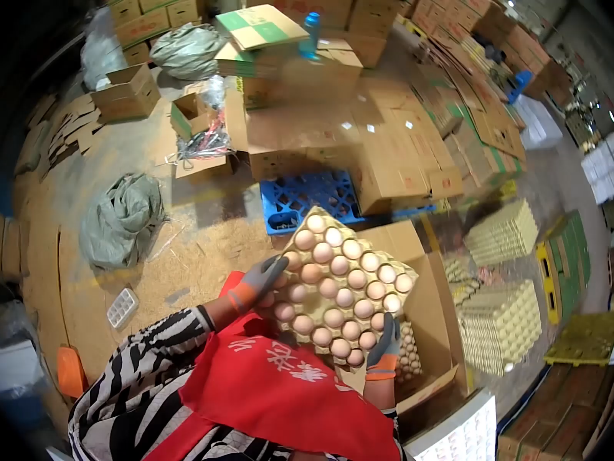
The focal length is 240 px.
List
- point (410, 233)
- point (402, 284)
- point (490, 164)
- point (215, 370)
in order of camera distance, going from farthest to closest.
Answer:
point (490, 164) > point (410, 233) > point (402, 284) > point (215, 370)

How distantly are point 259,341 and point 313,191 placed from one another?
4.104 ft

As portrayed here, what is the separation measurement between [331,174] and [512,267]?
6.683ft

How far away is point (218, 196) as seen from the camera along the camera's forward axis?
4.890 feet

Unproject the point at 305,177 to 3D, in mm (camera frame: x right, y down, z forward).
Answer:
(-9, -343, 1494)

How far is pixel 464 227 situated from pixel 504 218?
20.47 inches

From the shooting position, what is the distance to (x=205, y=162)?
117.0cm

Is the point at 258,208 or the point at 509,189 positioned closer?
the point at 258,208

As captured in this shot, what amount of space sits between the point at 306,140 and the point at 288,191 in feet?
1.271

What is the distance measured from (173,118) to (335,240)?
1.290m

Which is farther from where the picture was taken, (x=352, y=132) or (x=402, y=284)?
(x=352, y=132)

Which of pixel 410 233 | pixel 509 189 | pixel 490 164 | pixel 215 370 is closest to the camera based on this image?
pixel 215 370

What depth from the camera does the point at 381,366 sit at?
0.385 metres

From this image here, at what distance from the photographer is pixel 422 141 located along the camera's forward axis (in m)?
1.295

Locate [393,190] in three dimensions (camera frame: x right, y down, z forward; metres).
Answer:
(0.445, -0.203, 1.142)

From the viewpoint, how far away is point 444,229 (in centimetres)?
165.5

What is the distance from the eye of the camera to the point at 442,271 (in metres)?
0.731

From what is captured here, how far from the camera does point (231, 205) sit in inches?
58.86

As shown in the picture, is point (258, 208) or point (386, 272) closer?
point (386, 272)

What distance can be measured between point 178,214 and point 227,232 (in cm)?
39.4

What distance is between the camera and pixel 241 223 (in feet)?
4.733

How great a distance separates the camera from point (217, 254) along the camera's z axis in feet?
4.529

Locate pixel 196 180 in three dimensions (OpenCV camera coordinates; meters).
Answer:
(-0.787, -0.351, 1.510)
